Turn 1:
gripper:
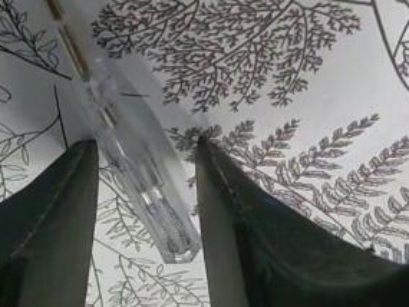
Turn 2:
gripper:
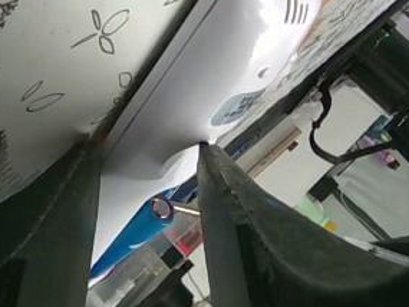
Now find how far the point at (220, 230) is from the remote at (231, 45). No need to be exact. 2 in.
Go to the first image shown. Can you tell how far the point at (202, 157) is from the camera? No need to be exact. 5 in.
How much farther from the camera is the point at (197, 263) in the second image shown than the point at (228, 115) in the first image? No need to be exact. 42 in.
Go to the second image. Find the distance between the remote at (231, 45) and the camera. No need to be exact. 5 in.
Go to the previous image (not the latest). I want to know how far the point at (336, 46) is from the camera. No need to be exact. 5 in.
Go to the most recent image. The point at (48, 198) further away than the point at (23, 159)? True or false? False.
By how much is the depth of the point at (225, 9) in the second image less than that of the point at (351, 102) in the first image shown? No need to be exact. 1 in.
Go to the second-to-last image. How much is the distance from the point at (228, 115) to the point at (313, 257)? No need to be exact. 3 in.
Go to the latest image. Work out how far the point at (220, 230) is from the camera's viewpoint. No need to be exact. 4 in.
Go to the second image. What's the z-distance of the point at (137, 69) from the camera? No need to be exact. 5 in.
